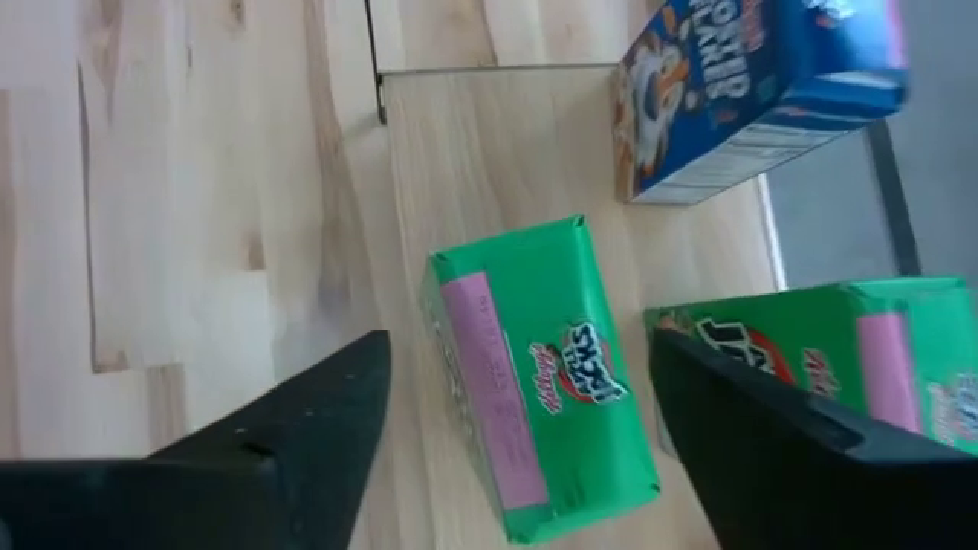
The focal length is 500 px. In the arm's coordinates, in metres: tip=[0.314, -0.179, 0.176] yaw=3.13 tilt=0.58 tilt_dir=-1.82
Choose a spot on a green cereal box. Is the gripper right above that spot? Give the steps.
Green cereal box: at (538, 378)
Spot straight below the gripper: (522, 361)
Offset right in the picture: about 0.004 m
Offset up in the picture: about -0.004 m
Picture right, in the arm's axes = (cos(yaw), sin(yaw)) = (cos(3.13), sin(3.13)) = (-1.000, 0.012)
Picture up, in the arm's axes = (-sin(yaw), cos(yaw)) = (-0.012, -1.000)
Move = offset right * picture right + offset up * picture up = 0.004 * (-1.000, 0.012) + (-0.004) * (-0.012, -1.000) = (-0.004, 0.004) m
Target = tip + move = (0.314, -0.179) + (-0.004, 0.004) = (0.310, -0.175) m
Length of the move = sqrt((-0.004)^2 + 0.004^2) = 0.006 m
Lined up (within 0.02 m)? 0.006 < 0.02, so yes
